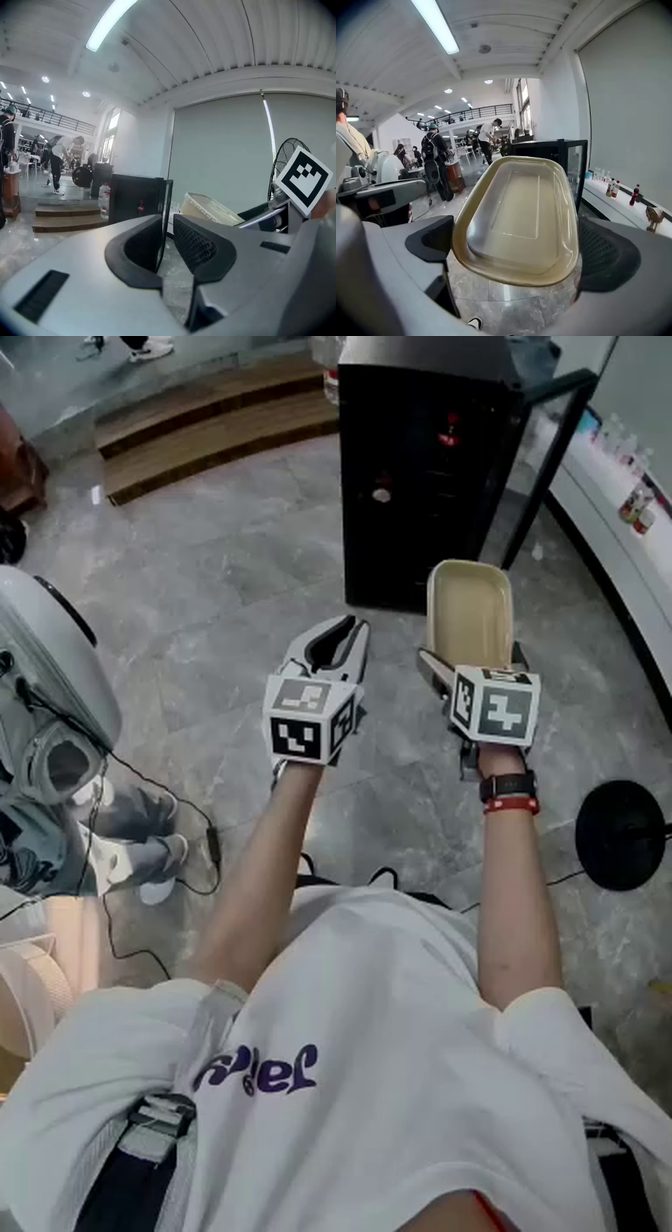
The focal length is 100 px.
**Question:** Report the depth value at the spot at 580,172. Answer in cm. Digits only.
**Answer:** 83

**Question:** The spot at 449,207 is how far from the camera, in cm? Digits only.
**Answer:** 206

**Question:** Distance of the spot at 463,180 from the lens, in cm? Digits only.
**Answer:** 295

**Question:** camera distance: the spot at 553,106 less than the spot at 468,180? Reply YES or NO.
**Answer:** YES

